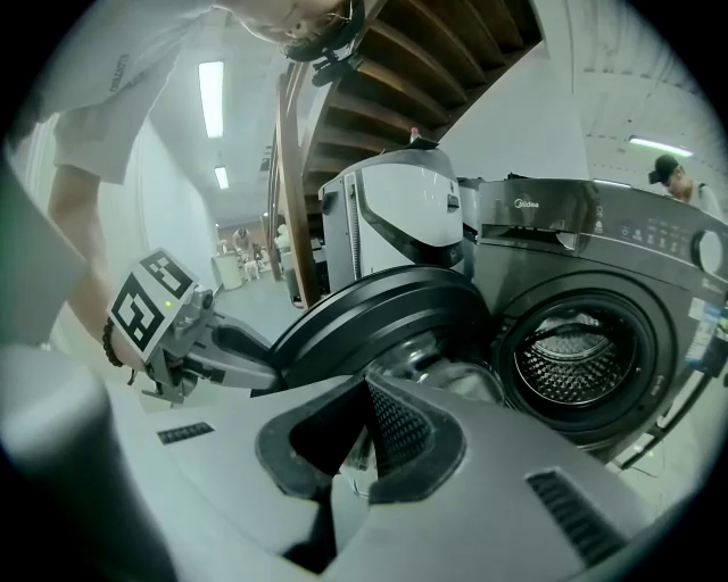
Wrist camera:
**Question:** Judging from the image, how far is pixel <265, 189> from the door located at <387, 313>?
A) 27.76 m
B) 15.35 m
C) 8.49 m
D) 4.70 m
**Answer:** D) 4.70 m

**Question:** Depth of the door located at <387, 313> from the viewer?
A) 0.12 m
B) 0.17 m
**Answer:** B) 0.17 m

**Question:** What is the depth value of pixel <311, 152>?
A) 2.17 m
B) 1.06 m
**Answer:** B) 1.06 m

